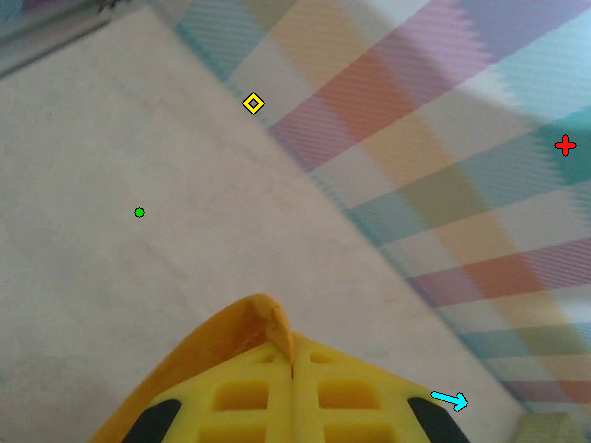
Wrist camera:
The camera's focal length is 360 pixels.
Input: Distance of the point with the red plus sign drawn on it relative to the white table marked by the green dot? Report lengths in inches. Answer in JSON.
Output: {"value_in": 17.6}
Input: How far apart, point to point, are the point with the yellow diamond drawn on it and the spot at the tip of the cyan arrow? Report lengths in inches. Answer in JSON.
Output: {"value_in": 23.2}
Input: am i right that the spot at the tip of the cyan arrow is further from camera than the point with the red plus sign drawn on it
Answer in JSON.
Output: {"value": true}
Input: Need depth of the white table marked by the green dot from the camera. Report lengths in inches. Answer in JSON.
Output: {"value_in": 13.5}
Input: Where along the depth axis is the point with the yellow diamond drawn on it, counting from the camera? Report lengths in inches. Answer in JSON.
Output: {"value_in": 19.5}
